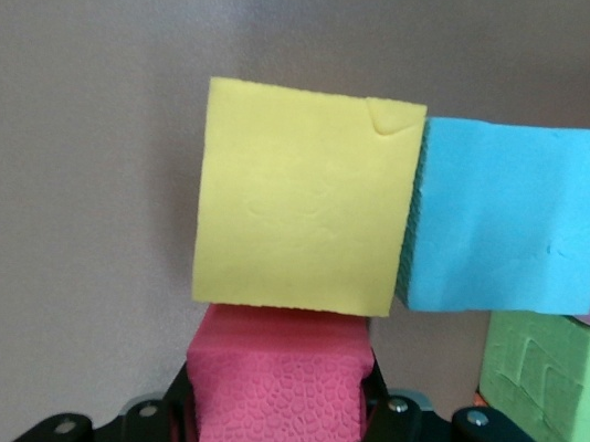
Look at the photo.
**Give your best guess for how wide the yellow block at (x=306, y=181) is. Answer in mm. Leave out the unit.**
57

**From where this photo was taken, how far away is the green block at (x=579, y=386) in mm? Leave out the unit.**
138

